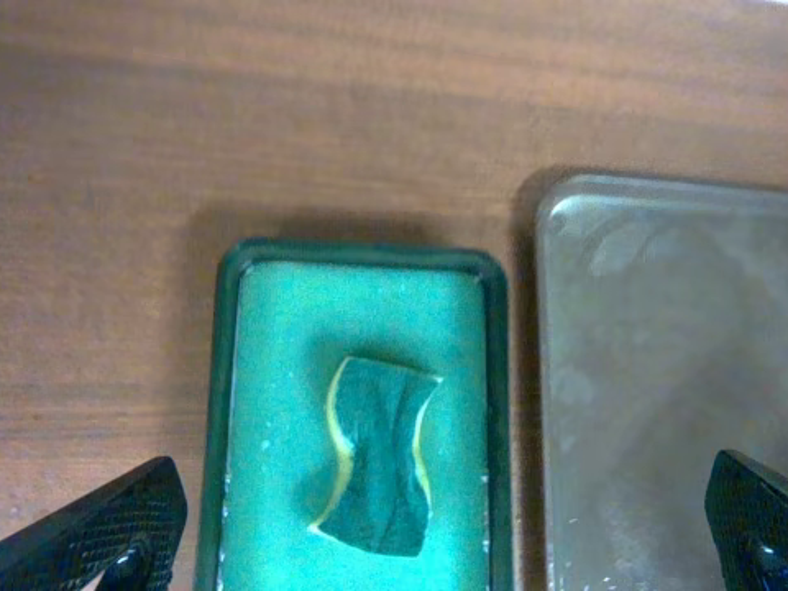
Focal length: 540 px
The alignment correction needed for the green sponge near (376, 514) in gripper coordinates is 45 mm to the left and 193 mm down.
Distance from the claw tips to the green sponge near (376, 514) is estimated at 258 mm.
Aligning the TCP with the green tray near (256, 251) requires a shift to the left.
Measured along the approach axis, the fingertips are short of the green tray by 262 mm.
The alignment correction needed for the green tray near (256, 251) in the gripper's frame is 129 mm to the left and 57 mm down.
